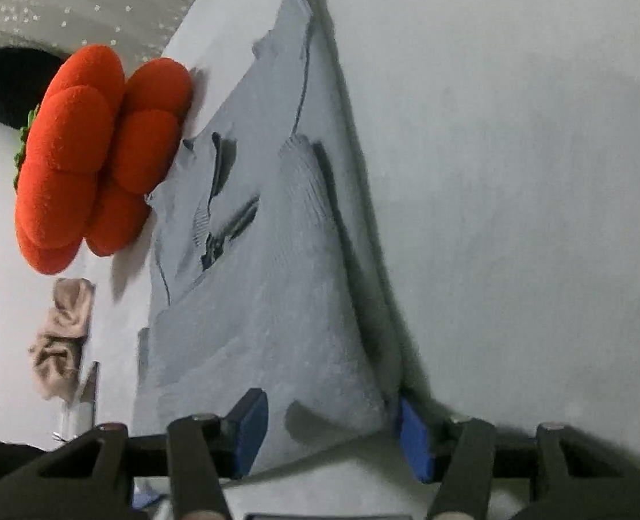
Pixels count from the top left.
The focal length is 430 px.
Prompt: In this picture, how far from the camera is the surface at (486,173)?
Response: 0.145 meters

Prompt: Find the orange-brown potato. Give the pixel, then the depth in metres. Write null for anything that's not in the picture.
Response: null

Prompt: red pumpkin-shaped cushion visible?
Response: Yes

Prompt: Camera-to-surface at (168,443) range?
Response: 0.081 meters

